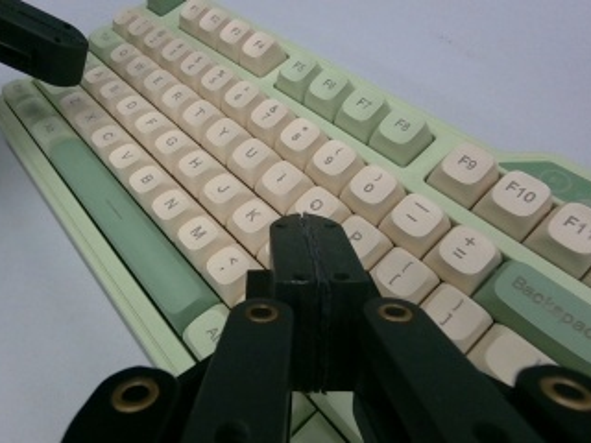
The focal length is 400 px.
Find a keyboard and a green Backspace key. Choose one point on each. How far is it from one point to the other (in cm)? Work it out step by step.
Keyboard: at (265, 146), depth ≈ 16.5 cm
Green Backspace key: at (558, 320), depth ≈ 10.9 cm
Difference across the image ≈ 9.9 cm
Depth difference = 16.5 - 10.9 = 5.6 cm
Total distance = √(difference across the image² + depth difference²) = √(9.9² + 5.6²) = 11.4 cm
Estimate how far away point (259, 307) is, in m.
0.071
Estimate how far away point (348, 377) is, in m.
0.075
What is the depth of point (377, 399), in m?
0.064
